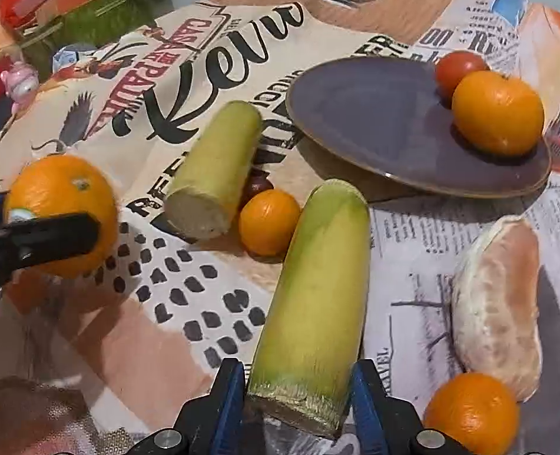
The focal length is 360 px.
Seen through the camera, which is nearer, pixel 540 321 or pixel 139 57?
pixel 540 321

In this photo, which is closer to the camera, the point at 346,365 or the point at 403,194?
the point at 346,365

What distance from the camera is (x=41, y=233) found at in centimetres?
11.9

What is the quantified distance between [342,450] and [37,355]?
0.157 meters

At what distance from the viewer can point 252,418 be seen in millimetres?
124

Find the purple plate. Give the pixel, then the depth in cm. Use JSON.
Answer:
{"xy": [363, 117], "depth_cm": 25.0}

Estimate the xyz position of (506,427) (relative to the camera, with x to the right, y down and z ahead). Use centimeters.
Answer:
(7.9, 6.6, 9.4)

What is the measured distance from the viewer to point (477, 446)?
9.3 centimetres

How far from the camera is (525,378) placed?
0.109 metres

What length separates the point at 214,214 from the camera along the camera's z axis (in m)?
0.174

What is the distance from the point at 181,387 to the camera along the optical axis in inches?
5.34

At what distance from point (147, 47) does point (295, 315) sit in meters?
0.399

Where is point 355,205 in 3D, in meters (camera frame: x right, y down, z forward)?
(0.034, -0.010, 0.164)

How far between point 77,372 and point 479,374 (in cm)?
17.6

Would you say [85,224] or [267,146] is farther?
[267,146]

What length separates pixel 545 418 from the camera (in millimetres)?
110

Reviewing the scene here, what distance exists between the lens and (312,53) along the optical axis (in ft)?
1.144

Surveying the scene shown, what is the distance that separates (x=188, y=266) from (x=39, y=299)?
0.094 meters
